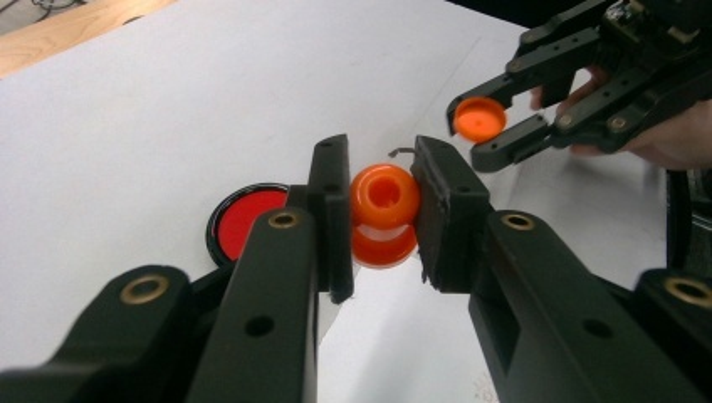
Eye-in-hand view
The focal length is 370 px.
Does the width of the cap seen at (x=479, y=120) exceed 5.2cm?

no

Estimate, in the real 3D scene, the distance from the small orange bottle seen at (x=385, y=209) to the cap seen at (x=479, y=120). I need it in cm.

12.1cm

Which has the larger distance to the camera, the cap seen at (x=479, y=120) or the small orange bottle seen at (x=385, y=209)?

the cap

